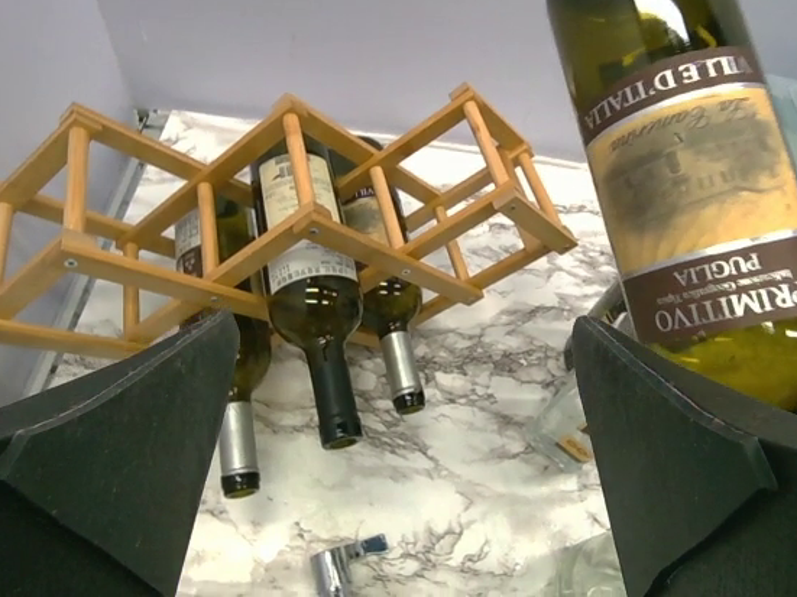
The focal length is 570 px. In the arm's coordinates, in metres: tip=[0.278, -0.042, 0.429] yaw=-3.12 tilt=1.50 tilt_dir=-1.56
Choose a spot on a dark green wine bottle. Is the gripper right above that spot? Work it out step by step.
Dark green wine bottle: pixel (314, 294)
Going straight down, the gripper lands at: (341, 557)
Offset right in the image: about -0.040 m
Offset up in the image: about 0.151 m
Image right, in the arm's axes = (cos(yaw), sin(yaw)) = (cos(-3.12), sin(-3.12)) = (-1.000, -0.022)
Image up, in the arm's axes = (-sin(yaw), cos(yaw)) = (0.022, -1.000)
Move = offset right * image right + offset up * image up = -0.040 * (-1.000, -0.022) + 0.151 * (0.022, -1.000) = (0.043, -0.150) m
Goal = tip + move = (0.278, -0.042) + (0.043, -0.150) = (0.321, -0.192) m
Distance to move = sqrt(0.043^2 + (-0.150)^2) = 0.156 m
Lined up (within 0.02 m)? 0.156 >= 0.02, so no
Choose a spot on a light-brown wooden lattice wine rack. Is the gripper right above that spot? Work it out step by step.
Light-brown wooden lattice wine rack: pixel (75, 250)
Going straight down, the gripper lands at: (341, 557)
Offset right in the image: about -0.183 m
Offset up in the image: about 0.134 m
Image right, in the arm's axes = (cos(yaw), sin(yaw)) = (cos(-3.12), sin(-3.12)) = (-1.000, -0.022)
Image up, in the arm's axes = (-sin(yaw), cos(yaw)) = (0.022, -1.000)
Move = offset right * image right + offset up * image up = -0.183 * (-1.000, -0.022) + 0.134 * (0.022, -1.000) = (0.186, -0.130) m
Goal = tip + move = (0.278, -0.042) + (0.186, -0.130) = (0.464, -0.172) m
Distance to move = sqrt(0.186^2 + (-0.130)^2) = 0.227 m
Lined up (within 0.02 m)? 0.227 >= 0.02, so no
